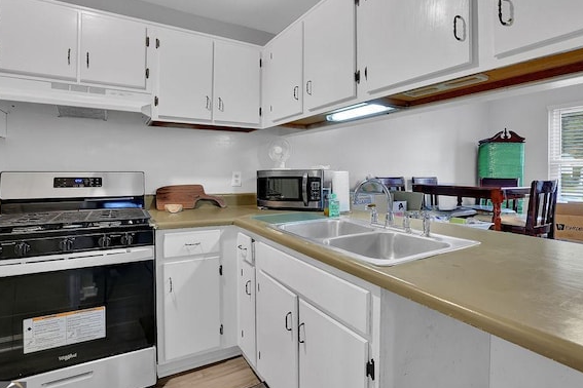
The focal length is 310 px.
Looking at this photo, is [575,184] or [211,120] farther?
[575,184]

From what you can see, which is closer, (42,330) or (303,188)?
(42,330)

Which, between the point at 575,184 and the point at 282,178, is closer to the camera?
the point at 282,178

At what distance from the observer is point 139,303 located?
1.69 meters

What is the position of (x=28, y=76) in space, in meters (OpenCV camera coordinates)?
(-1.47, -0.66, 1.69)

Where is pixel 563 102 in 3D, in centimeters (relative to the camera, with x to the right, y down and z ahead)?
(347, -118, 393)

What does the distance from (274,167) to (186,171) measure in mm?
734

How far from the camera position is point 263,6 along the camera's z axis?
2.29 metres

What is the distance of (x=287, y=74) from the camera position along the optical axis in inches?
81.7

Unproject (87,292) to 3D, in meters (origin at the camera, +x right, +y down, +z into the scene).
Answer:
(-1.02, 0.49, 1.57)

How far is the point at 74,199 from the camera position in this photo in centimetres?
201

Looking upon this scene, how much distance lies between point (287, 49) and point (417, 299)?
1.83 metres

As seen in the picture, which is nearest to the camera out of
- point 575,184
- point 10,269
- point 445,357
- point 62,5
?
point 445,357

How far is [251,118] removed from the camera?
91.9 inches

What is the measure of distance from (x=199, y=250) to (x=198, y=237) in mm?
82

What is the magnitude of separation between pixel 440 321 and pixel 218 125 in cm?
185

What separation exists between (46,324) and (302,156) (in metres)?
2.06

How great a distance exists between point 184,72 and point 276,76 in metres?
0.63

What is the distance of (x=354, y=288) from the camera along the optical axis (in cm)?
98

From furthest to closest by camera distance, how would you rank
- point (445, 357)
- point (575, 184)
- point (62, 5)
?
point (575, 184), point (62, 5), point (445, 357)

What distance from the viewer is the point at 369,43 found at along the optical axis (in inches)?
56.4

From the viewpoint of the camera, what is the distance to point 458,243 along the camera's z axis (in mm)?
1183

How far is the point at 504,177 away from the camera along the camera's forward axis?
4.37 meters
